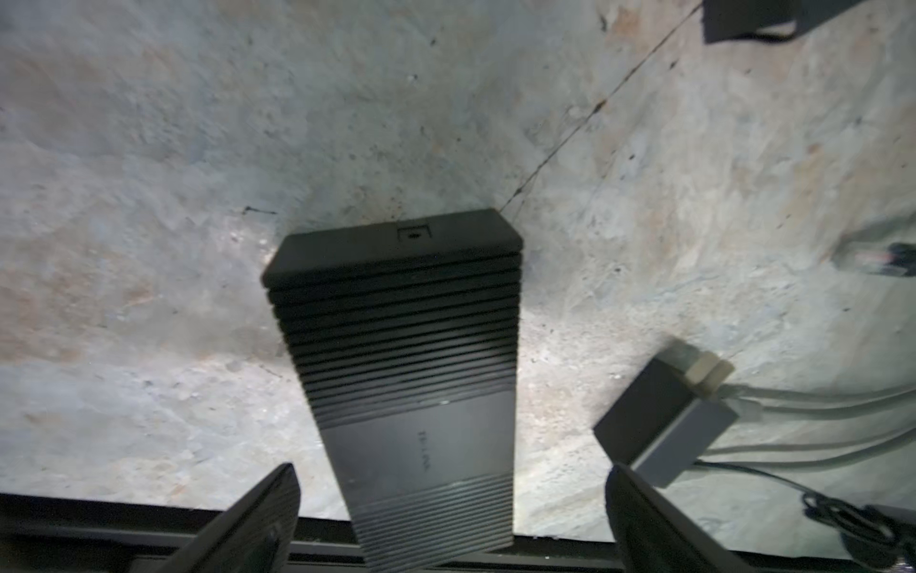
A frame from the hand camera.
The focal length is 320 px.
In the image, the sideways direction toward the power adapter located at [659, 421] for the gripper is right.
The side of the image the power adapter located at [659, 421] must move toward to reach the small round socket located at [414, 233] is the left.
Toward the power adapter located at [659, 421], the small round socket located at [414, 233] must move in the image in this vertical direction: down.
the depth move for the small round socket located at [414, 233] to reach the power adapter located at [659, 421], relative to the camera, is farther
